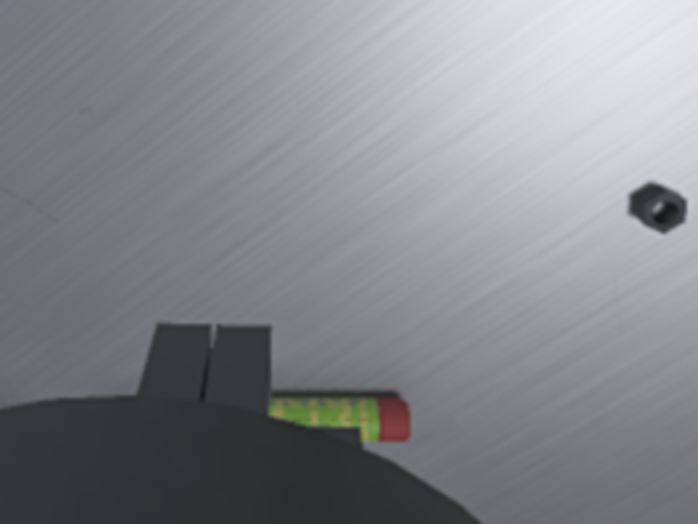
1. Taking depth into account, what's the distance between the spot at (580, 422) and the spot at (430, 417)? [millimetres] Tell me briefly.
roughly 53 mm
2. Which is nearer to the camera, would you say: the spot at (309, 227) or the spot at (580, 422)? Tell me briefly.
the spot at (309, 227)
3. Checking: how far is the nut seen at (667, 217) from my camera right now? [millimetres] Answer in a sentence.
It's 292 mm away.
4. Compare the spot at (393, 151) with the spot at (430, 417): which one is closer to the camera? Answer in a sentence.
The nearer one is the spot at (393, 151).
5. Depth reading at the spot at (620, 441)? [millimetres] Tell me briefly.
Roughly 337 mm from the viewpoint.
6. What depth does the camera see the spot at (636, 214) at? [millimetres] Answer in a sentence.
I'd say 293 mm.
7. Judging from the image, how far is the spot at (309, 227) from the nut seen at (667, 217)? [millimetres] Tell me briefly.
roughly 112 mm
